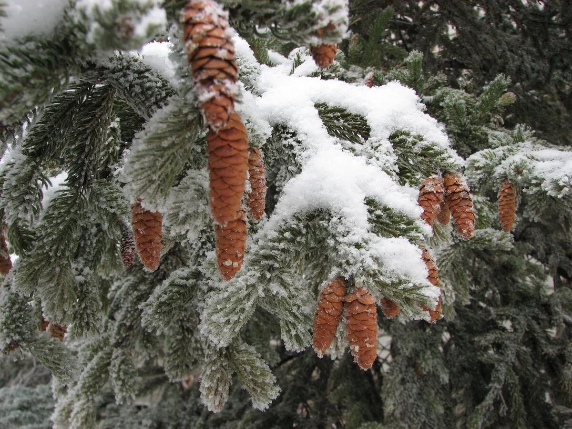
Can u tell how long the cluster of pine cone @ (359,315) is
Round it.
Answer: approximately 13 cm
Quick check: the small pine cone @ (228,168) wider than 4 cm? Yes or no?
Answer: no
